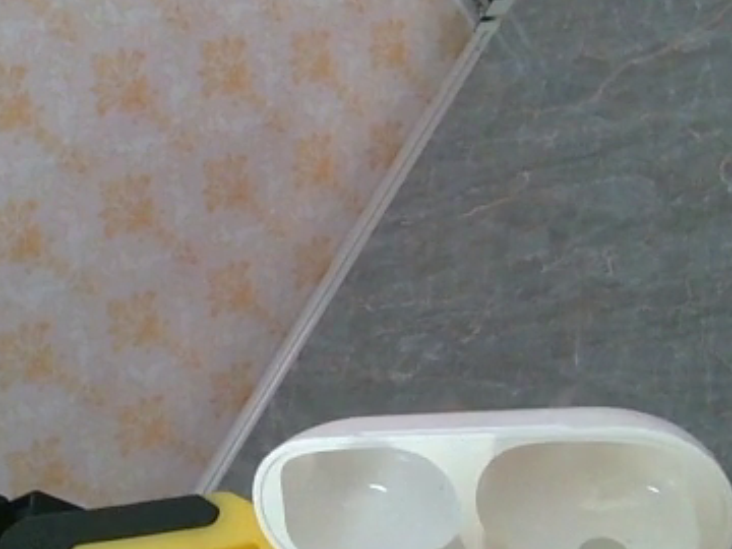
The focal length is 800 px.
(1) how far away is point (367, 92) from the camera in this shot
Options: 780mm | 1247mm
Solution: 780mm
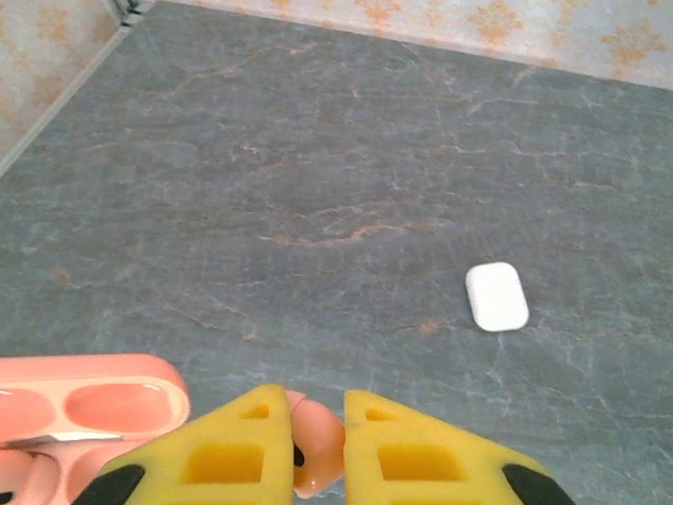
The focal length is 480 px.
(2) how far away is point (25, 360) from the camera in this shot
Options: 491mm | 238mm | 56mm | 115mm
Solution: 115mm
